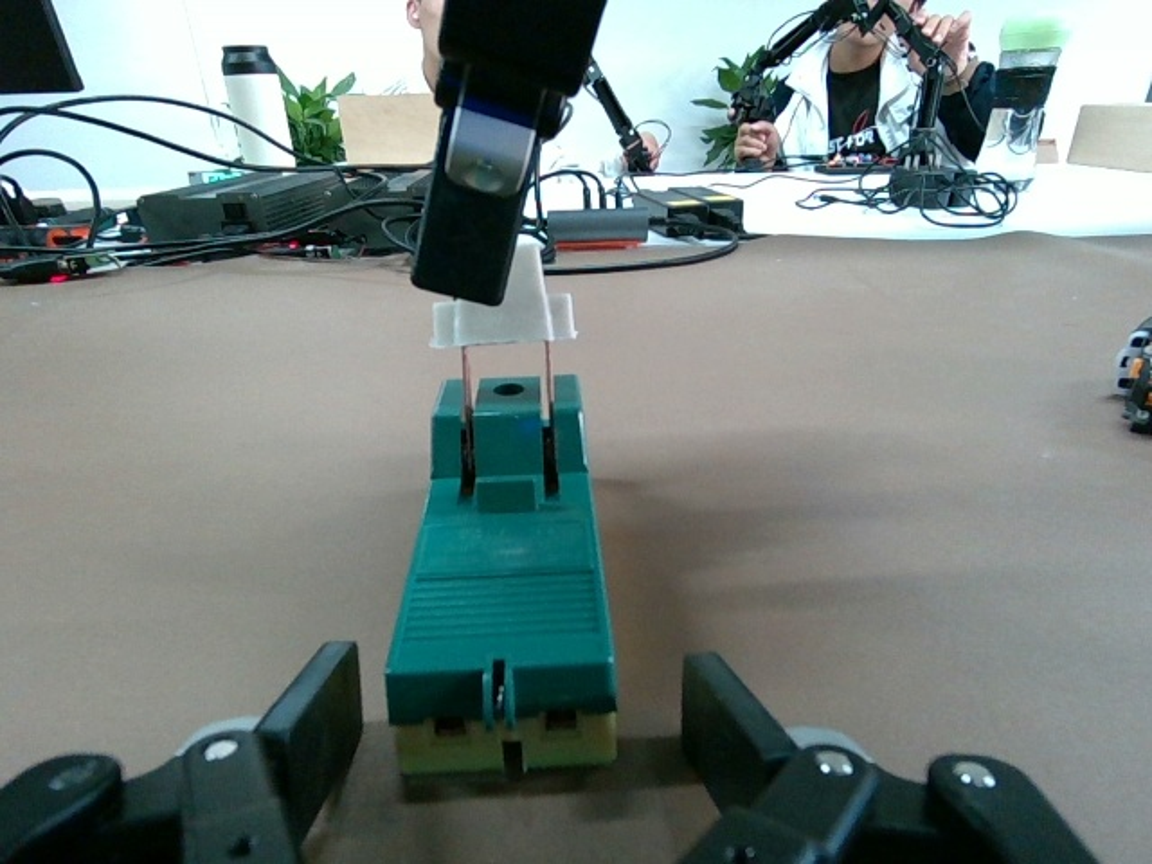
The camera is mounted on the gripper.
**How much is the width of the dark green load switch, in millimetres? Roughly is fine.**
43 millimeters

